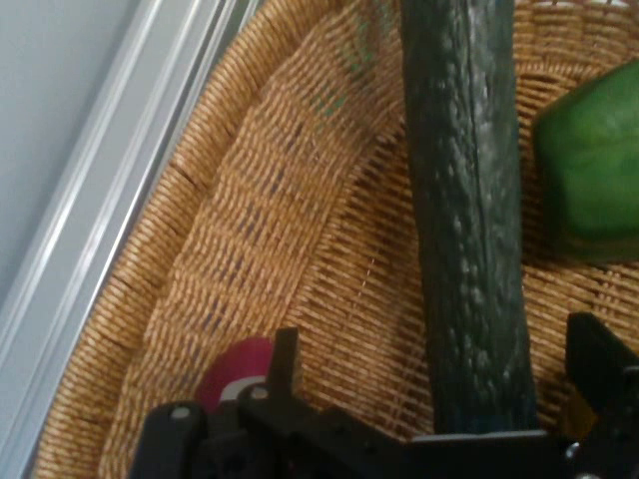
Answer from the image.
- nearer the camera? the cucumber at (x=468, y=221) or point (x=529, y=327)
- The cucumber at (x=468, y=221)
- Am I right that point (x=467, y=412) is closer to the camera than point (x=70, y=159), or not? Write 1 for yes and 0 for no.
- 1
- Tell me how far into the scene point (x=491, y=42) sits, measured from the camera.
- 19.6 cm
